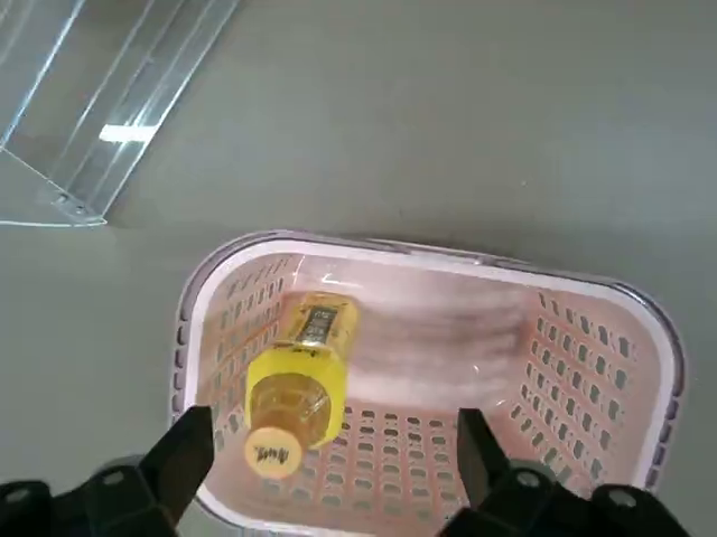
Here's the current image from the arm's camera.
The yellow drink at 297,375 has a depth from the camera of 0.251 meters.
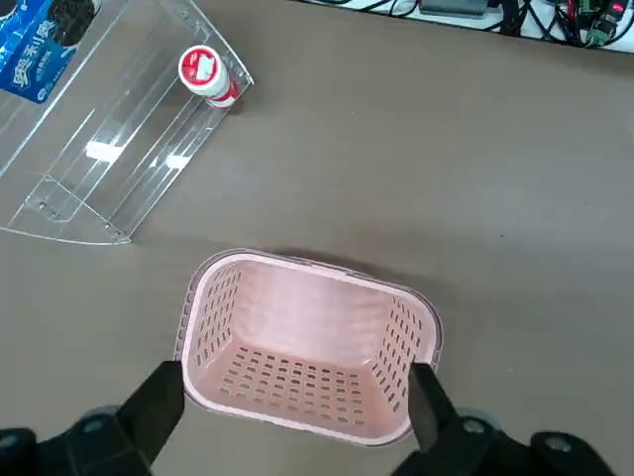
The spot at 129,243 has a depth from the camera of 0.607 meters.
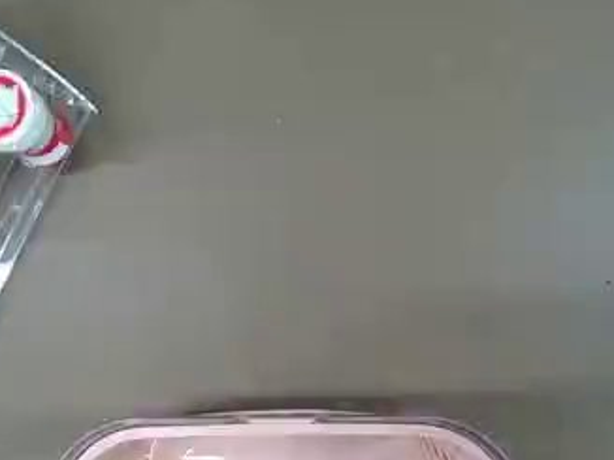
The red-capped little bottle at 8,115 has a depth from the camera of 0.501 meters.
